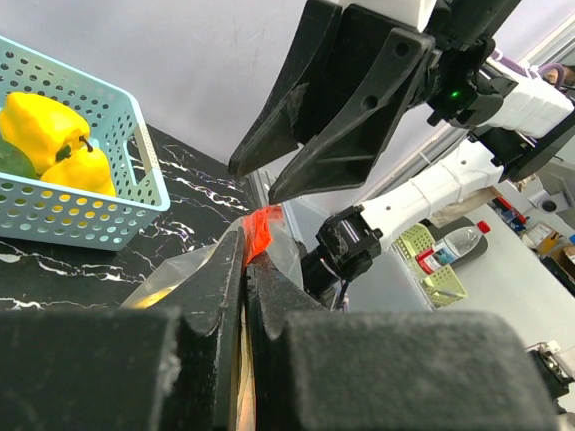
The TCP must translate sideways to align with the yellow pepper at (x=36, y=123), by 8.3 in left.
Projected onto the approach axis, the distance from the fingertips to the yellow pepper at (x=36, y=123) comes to 8.7 in.
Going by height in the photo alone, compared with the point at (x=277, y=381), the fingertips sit higher.
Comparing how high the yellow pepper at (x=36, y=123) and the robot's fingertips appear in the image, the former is higher.
